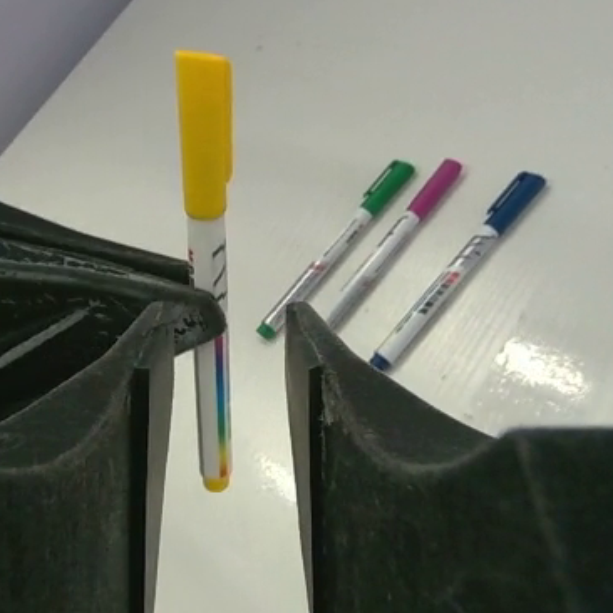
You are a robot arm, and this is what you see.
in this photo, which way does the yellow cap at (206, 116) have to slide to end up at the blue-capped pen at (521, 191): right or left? Right
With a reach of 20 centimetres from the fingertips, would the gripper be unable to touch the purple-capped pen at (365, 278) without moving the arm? Yep
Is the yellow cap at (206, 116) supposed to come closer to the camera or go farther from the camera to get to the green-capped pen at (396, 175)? Farther
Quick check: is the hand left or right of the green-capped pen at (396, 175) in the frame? Left
